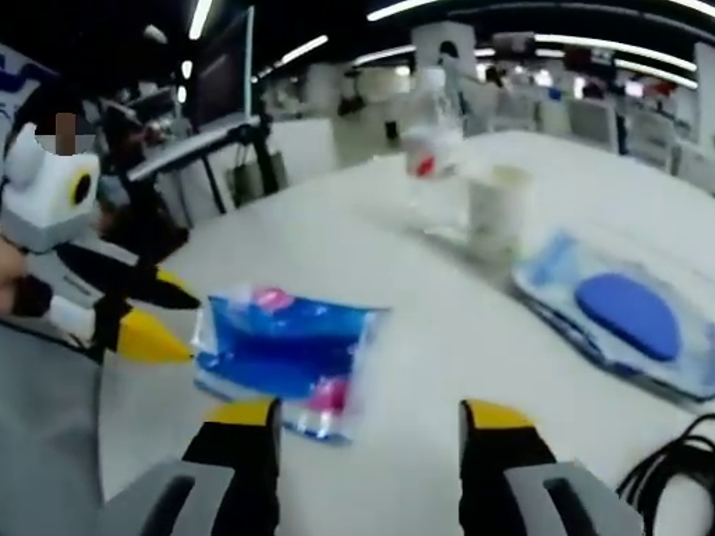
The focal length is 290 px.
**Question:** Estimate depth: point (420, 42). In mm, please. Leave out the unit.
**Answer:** 4038

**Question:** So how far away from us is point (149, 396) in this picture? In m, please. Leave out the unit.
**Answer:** 0.177

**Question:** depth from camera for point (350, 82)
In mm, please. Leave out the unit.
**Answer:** 4632

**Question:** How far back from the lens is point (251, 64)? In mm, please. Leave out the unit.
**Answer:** 423

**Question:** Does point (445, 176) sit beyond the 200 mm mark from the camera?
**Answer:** yep

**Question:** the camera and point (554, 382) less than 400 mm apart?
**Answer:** yep

